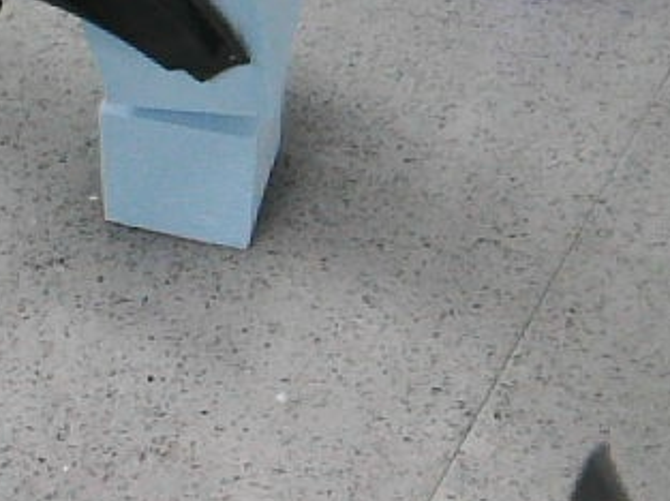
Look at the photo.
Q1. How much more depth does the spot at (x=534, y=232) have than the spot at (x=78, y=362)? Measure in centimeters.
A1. 7 cm

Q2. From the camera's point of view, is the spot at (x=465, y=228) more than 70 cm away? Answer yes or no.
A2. no

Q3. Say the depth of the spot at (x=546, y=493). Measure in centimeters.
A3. 36 cm

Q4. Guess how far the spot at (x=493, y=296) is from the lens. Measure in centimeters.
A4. 42 cm

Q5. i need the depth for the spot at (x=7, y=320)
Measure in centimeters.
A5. 38 cm

